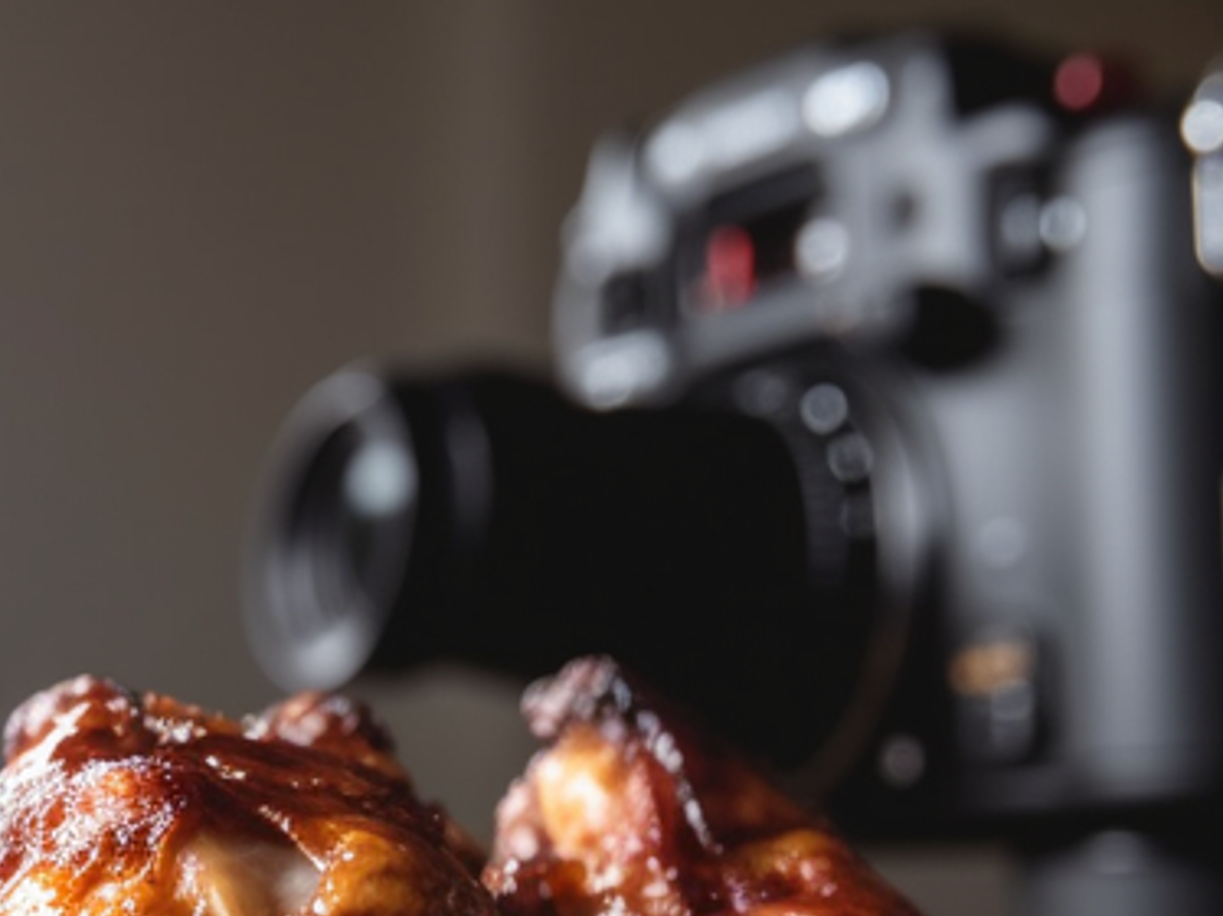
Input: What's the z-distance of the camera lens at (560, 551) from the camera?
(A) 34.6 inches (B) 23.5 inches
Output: B
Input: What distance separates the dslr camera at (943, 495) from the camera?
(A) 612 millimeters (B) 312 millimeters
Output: A
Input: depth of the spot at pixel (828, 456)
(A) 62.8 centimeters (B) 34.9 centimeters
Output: A
